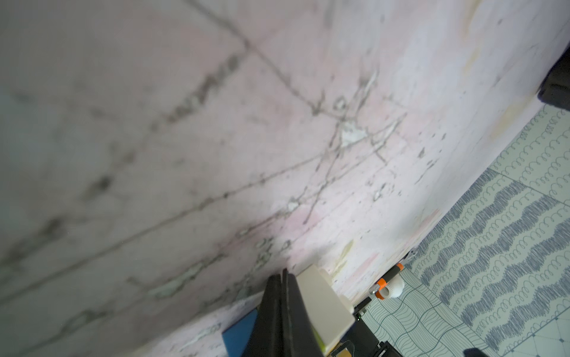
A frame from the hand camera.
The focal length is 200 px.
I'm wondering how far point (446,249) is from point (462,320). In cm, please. approx. 17.3 cm
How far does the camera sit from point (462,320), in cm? approx. 54.7 cm
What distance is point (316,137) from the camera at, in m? approx. 0.057 m
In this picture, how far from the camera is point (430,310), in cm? approx. 59.9 cm
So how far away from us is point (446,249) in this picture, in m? approx. 0.589 m
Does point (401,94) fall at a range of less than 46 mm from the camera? no
